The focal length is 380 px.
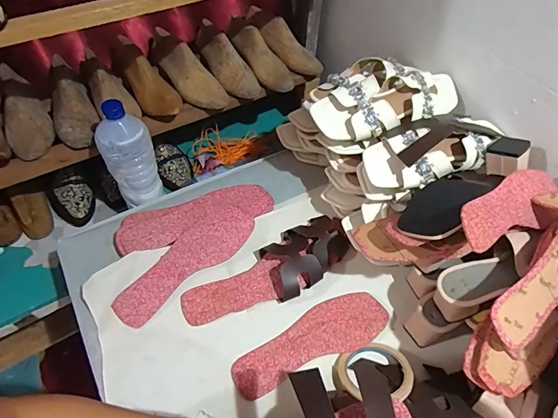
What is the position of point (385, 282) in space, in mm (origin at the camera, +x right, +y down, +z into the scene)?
(179, 122, 643)

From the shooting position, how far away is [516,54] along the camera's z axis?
0.553 meters

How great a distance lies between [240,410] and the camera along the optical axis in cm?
52.3

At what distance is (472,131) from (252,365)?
0.477 m

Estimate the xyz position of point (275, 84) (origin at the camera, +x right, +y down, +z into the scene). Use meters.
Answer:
(-0.006, -0.274, 0.827)

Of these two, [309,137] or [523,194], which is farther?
[309,137]

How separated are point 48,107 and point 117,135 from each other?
12.10 inches

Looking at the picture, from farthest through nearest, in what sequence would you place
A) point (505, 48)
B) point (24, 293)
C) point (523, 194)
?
point (24, 293)
point (505, 48)
point (523, 194)

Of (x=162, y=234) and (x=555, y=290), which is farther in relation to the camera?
(x=162, y=234)

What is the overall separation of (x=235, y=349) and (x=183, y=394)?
0.278 ft

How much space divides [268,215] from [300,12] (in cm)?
52.4

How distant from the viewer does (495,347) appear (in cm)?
44.0

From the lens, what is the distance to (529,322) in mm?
429

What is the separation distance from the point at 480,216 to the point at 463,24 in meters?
0.359

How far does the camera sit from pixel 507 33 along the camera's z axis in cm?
55.1

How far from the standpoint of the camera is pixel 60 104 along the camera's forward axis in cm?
72.2

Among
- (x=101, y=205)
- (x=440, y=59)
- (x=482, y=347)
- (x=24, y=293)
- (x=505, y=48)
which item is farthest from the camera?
(x=101, y=205)

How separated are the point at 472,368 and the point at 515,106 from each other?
0.403 meters

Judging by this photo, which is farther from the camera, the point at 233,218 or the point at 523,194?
the point at 233,218

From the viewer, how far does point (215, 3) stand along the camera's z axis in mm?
936

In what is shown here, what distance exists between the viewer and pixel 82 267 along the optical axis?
64.1 cm

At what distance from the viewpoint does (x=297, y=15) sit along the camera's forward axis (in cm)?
90.3

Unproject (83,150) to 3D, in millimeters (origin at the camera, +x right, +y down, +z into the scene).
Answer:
(-357, -108, 718)
